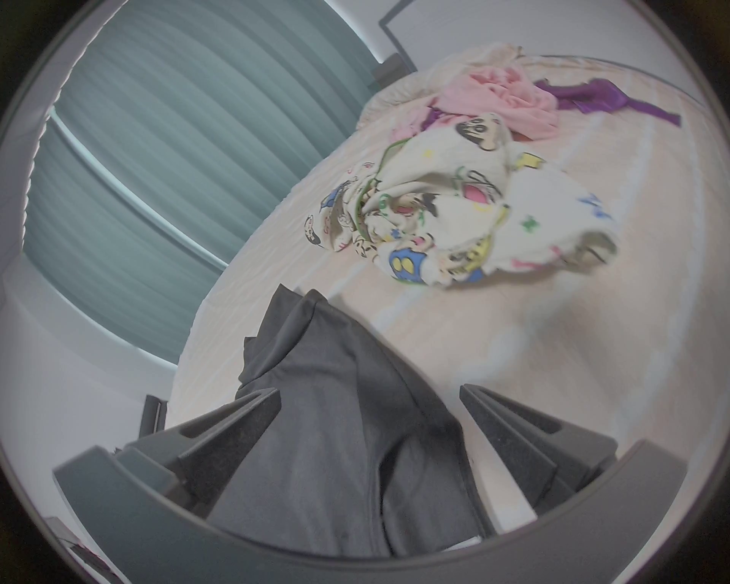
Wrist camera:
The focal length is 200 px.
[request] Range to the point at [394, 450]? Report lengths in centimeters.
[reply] 8.9 centimeters
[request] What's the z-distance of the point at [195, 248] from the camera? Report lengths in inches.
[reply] 45.5 inches
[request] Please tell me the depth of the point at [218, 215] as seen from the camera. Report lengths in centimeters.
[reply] 111.2 centimeters
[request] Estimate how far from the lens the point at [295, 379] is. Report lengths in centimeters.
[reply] 16.9 centimeters
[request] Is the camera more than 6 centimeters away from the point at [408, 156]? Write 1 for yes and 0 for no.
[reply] 1
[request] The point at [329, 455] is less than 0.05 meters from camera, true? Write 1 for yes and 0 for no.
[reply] 0
